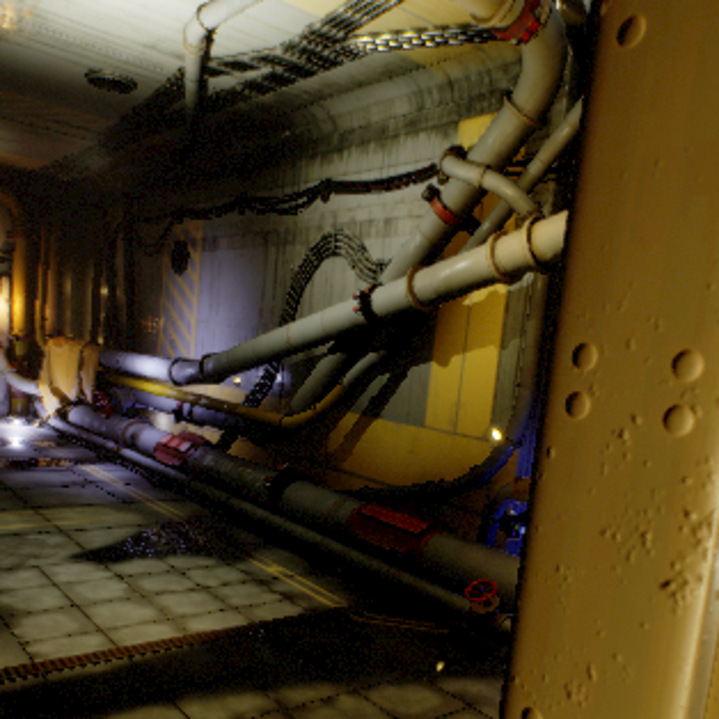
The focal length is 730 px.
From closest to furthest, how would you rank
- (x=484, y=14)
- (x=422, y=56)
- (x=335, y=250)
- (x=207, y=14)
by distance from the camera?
(x=484, y=14) → (x=207, y=14) → (x=422, y=56) → (x=335, y=250)

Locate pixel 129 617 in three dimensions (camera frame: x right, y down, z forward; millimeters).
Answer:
(-2442, 2774, 7552)

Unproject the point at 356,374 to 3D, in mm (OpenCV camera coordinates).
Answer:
(-35, 313, 11585)

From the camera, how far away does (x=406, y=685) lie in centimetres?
648

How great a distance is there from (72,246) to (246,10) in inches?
576

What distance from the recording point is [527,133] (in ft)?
31.4

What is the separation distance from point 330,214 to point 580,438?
12963 millimetres

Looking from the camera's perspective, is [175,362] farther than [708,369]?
Yes

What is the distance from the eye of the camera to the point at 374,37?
10.3m

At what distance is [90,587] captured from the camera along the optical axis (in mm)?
8346

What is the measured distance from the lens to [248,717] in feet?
18.5

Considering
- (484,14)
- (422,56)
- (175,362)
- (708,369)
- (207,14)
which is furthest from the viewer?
(175,362)

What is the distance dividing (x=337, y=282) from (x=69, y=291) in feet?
41.6

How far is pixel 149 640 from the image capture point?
7010 mm

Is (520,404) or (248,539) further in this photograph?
(248,539)

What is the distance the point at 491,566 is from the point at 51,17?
9.60 m

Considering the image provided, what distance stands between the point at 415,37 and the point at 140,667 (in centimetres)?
820

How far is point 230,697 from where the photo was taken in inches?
235

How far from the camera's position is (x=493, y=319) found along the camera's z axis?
10342mm

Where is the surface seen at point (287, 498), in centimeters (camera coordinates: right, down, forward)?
(-116, 233, 1182)

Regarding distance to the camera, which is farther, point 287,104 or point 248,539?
point 287,104

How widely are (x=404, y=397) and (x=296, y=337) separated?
199 centimetres

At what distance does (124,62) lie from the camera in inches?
496
